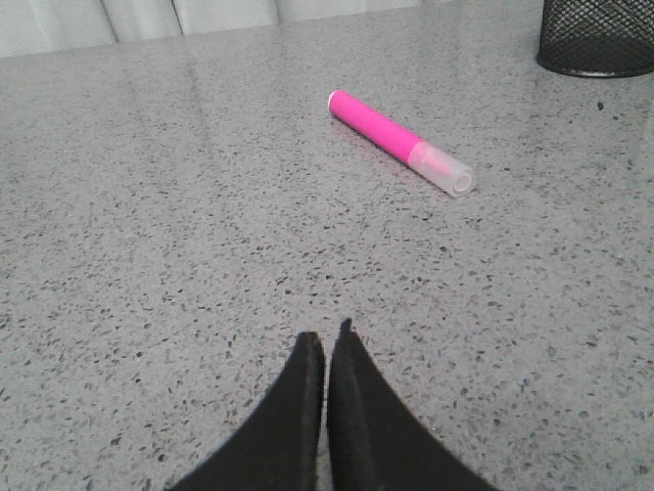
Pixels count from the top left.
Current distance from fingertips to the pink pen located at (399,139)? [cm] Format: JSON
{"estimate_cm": 17.6}
